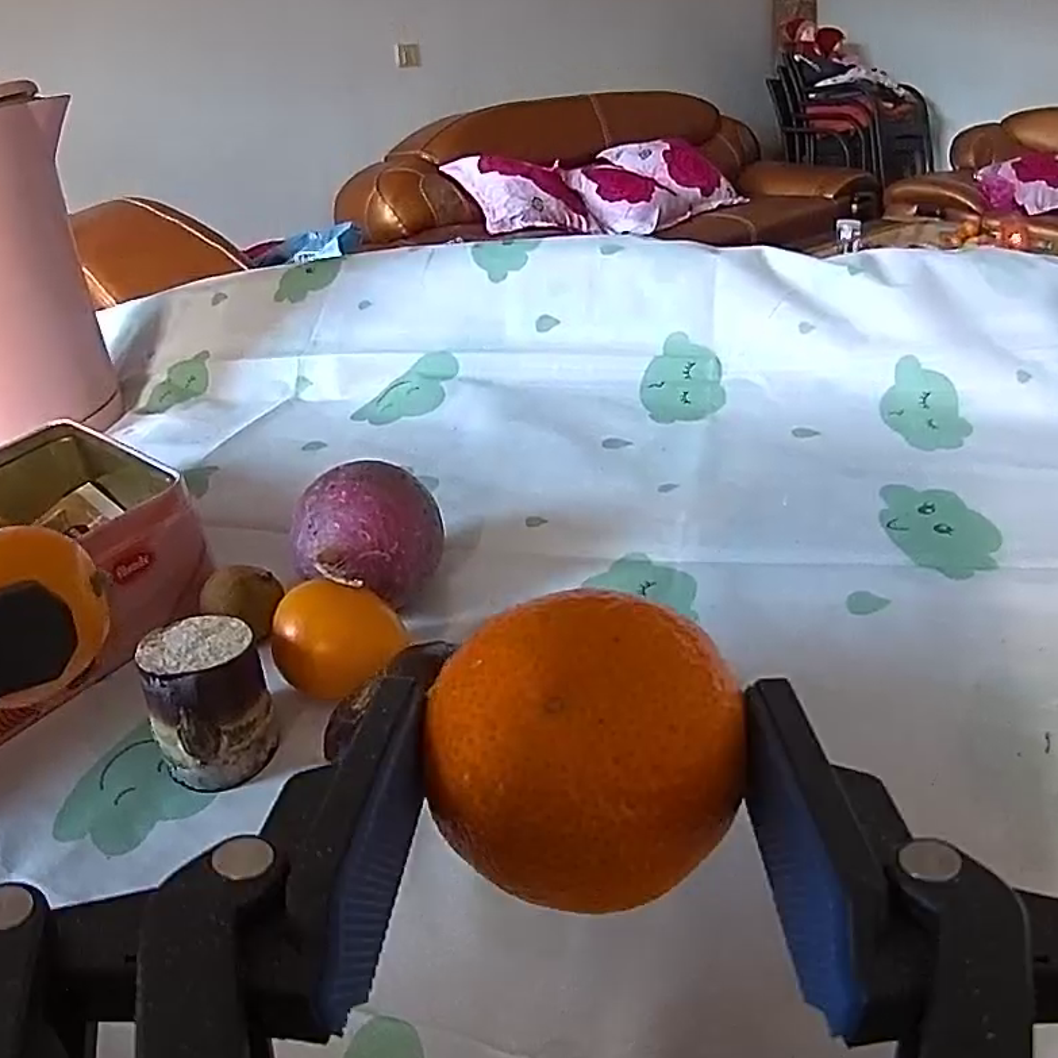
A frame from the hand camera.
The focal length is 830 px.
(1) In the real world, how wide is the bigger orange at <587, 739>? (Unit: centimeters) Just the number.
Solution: 4
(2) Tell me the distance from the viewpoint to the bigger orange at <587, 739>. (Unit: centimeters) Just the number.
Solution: 10
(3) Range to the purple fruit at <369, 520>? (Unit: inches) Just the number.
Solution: 10
